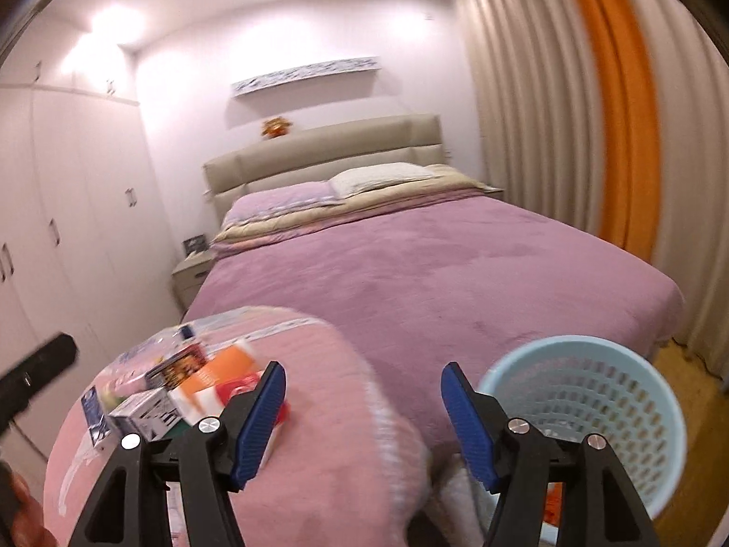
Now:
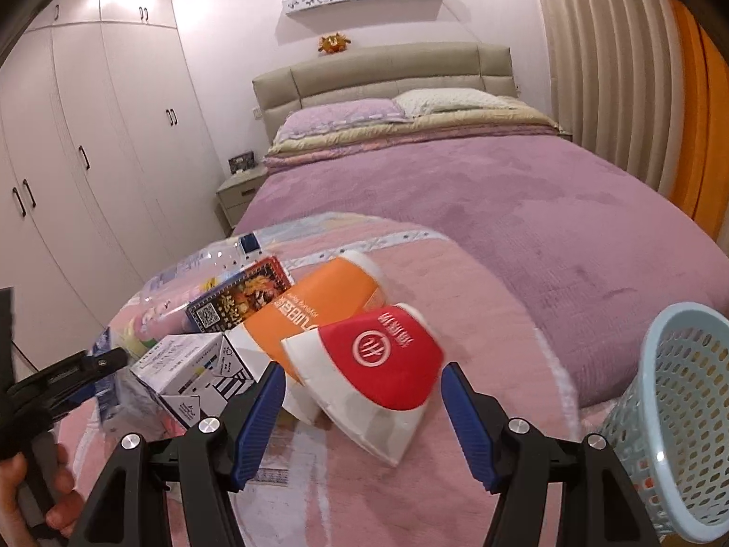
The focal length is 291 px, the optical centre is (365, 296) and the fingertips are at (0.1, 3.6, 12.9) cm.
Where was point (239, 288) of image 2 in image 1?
[177, 363]
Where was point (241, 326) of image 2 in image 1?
[178, 387]
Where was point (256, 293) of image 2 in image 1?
[187, 366]
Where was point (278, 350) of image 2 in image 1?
[196, 399]
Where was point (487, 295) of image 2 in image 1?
[336, 363]
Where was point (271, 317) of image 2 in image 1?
[193, 381]
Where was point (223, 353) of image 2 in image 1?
[165, 399]
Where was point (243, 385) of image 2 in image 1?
[176, 418]
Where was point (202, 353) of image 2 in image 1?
[152, 397]
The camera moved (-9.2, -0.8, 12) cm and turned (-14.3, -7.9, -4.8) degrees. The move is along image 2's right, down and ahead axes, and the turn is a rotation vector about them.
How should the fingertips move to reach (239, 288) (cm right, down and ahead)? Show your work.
Match in image 1: (177, 363)
Lens distortion: too large to triangulate
Estimated depth ≈ 22.1 cm
Right of the camera ≈ -10.3 cm
Down from the camera ≈ -0.7 cm
Offset = (right, down, depth) - fingertips = (-10.3, -0.7, 22.1) - (0.1, 3.6, 12.9) = (-10.4, -4.3, 9.2) cm
Would the fingertips close on that exact spot? no
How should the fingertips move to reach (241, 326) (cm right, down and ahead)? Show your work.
Match in image 1: (178, 387)
Lens distortion: too large to triangulate
Estimated depth ≈ 20.2 cm
Right of the camera ≈ -9.3 cm
Down from the camera ≈ 2.2 cm
Offset = (right, down, depth) - fingertips = (-9.3, 2.2, 20.2) - (0.1, 3.6, 12.9) = (-9.4, -1.4, 7.3) cm
Would the fingertips close on that exact spot? no
